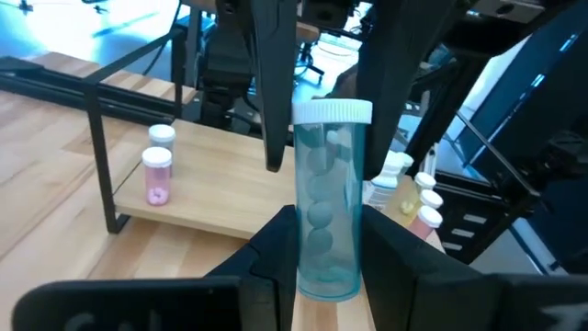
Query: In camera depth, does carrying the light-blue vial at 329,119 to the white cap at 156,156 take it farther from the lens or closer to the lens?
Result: Farther.
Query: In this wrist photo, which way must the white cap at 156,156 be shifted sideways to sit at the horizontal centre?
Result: Right.
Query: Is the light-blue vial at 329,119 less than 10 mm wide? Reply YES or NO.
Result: NO.
